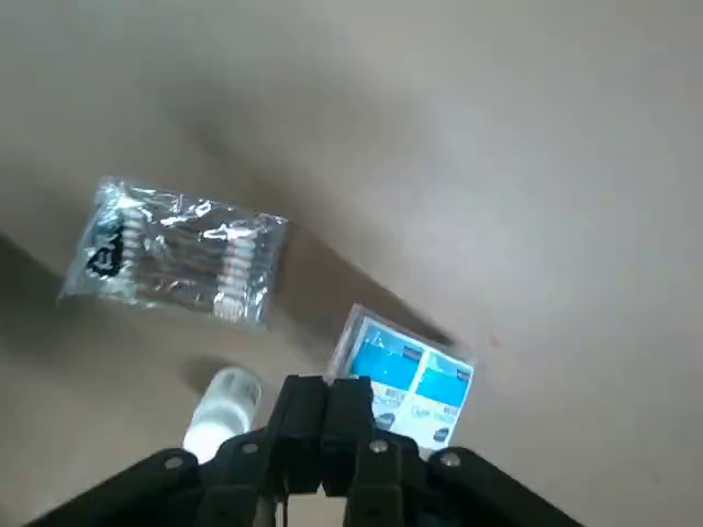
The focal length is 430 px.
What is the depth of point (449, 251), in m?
0.253
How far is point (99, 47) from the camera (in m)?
0.219
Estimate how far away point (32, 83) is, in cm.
22.3
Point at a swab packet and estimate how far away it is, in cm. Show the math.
Location: (176, 256)
Endpoints: (81, 236), (276, 277)
Apparent size = √((276 - 81)² + (277 - 236)²) = 199 px
Real size ≈ 11.5 cm
Distance from the camera = focal length · real size / apparent size = 430 · 11.5 / 199 = 24.8 cm
